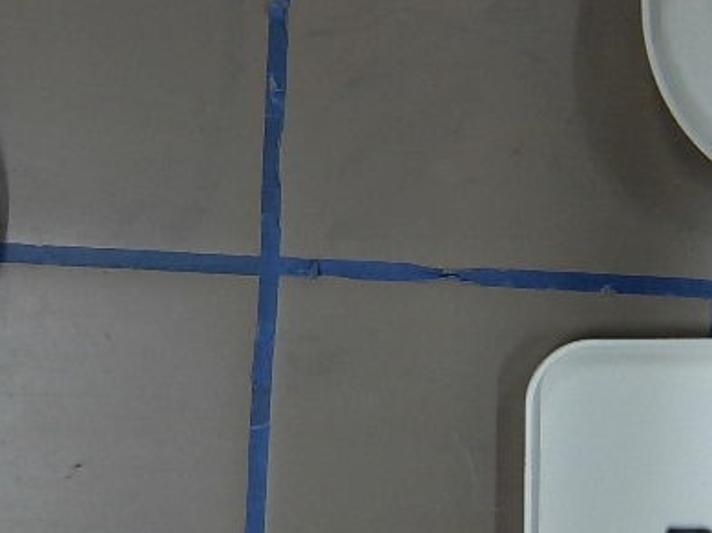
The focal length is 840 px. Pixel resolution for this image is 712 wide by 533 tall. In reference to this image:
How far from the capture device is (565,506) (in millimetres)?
456

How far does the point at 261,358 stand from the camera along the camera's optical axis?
44.3 centimetres

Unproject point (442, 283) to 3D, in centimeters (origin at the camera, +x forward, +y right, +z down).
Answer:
(44.3, 4.5, 0.9)

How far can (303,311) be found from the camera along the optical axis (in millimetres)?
441

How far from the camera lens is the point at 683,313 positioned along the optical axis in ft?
1.478

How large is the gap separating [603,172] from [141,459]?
0.285 meters

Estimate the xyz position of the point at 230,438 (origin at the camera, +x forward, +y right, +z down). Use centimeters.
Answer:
(44.6, -6.6, 9.1)

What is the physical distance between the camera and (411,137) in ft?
1.426

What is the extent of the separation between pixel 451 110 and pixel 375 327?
0.393 feet

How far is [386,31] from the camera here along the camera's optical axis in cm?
42.9

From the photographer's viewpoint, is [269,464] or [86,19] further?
[269,464]

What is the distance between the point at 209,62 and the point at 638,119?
0.735 ft

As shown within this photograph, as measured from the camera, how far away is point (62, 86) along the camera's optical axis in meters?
0.424

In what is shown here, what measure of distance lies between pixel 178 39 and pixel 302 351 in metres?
0.173

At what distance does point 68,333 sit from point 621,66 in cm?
31.9

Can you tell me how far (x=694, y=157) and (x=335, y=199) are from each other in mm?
190

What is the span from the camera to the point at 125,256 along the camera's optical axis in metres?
0.434

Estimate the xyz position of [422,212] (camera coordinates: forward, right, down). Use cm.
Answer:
(43.9, 3.5, -2.8)

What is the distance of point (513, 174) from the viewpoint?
1.441 ft
